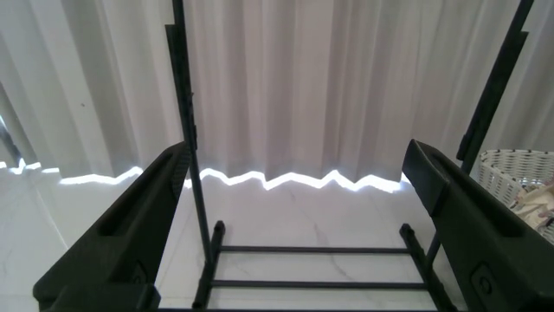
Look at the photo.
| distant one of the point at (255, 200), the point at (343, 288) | The point at (255, 200). |
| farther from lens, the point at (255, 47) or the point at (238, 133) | The point at (238, 133). |
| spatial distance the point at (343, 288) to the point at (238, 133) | 793mm. |
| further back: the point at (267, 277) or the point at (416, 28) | The point at (416, 28). |
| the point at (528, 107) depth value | 1229mm. |
